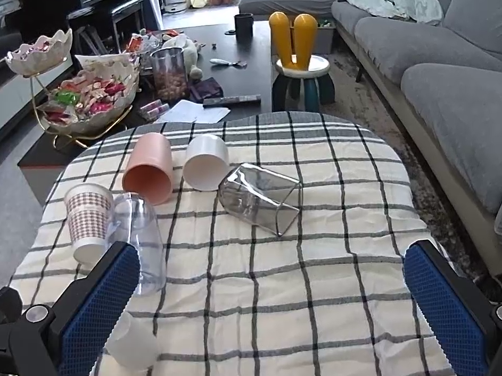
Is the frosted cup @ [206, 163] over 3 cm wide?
Yes
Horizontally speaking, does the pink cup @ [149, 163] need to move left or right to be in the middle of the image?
Right
